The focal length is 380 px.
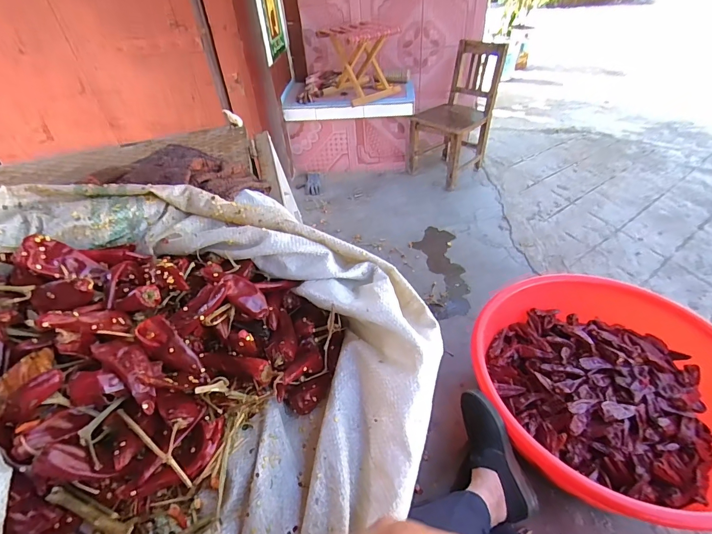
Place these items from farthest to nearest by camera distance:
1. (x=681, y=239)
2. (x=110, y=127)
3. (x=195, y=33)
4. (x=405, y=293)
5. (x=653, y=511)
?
(x=110, y=127) > (x=195, y=33) > (x=681, y=239) > (x=653, y=511) > (x=405, y=293)

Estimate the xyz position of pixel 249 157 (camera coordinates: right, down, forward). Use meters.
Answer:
(-0.236, -0.243, 0.838)

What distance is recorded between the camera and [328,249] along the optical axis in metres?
0.469

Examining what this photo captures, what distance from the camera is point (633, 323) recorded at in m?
0.911

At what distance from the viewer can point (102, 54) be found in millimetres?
1301

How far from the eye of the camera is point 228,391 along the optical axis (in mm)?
371

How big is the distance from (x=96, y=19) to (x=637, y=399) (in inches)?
72.07

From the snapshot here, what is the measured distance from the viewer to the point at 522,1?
1.776 meters

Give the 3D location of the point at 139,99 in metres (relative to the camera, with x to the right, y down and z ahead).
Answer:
(-0.821, -0.637, 1.433)

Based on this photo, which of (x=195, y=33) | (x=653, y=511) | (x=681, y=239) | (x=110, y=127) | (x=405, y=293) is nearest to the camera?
(x=405, y=293)

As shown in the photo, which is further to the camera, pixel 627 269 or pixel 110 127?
pixel 110 127

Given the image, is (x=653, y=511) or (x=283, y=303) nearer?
(x=283, y=303)

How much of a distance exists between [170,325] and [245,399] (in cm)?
10.3

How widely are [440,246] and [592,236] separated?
493mm

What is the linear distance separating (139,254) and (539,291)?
3.297 feet

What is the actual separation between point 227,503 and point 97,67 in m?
1.578

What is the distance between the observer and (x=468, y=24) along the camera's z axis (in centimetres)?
134.8

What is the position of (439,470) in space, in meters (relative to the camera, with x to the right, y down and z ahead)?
(0.194, 0.469, 0.872)

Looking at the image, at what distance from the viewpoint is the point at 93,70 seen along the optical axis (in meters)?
1.335

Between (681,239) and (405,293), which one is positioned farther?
(681,239)

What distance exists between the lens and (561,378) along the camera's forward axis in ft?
2.769

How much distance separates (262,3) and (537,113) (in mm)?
1295

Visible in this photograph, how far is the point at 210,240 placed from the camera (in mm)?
440
